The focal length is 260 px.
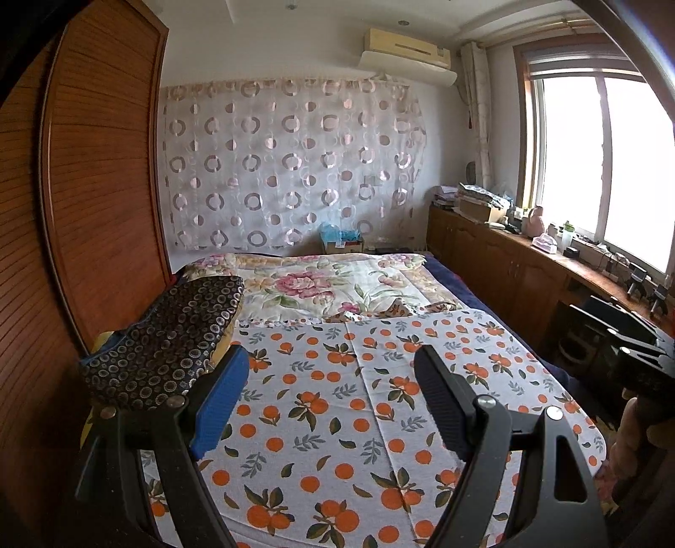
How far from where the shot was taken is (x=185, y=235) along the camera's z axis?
1884 millimetres

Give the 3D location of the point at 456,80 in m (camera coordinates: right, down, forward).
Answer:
(1.133, -1.834, 1.599)

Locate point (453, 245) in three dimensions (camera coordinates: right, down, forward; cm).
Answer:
(97.2, -31.0, 189.0)

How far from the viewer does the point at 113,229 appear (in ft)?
2.19

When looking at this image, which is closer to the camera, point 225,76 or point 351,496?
point 351,496

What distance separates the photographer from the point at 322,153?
1.83m

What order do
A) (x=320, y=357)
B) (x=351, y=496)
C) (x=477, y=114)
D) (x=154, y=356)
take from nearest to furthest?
(x=351, y=496) → (x=154, y=356) → (x=320, y=357) → (x=477, y=114)

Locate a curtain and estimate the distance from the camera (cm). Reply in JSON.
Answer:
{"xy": [291, 169], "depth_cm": 184.3}

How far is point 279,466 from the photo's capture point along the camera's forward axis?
0.23 metres

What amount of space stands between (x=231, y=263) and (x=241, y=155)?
962 mm

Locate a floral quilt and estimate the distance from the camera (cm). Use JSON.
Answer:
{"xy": [338, 283], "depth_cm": 121.9}

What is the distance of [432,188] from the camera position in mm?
2078

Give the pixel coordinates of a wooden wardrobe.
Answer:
(93,190)

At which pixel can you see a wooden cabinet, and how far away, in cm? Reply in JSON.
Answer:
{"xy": [527, 270], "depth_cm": 120.5}

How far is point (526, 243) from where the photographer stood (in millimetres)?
1235

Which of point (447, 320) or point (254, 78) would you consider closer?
point (447, 320)

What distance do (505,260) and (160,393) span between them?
1.75m

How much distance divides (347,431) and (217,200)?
1975 millimetres

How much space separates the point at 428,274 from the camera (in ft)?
4.39

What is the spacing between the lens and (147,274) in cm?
92.8

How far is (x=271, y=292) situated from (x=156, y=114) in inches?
40.63
